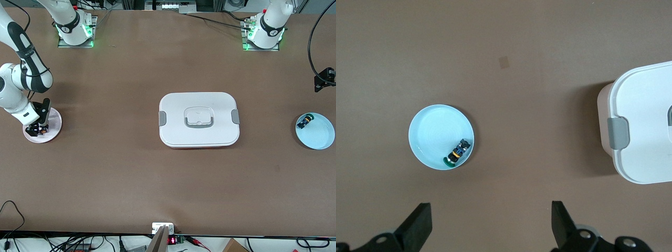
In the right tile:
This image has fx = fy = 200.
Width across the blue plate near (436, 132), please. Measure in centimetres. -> About 18.8 centimetres.
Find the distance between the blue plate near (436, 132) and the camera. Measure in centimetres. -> The depth is 57.7 centimetres.
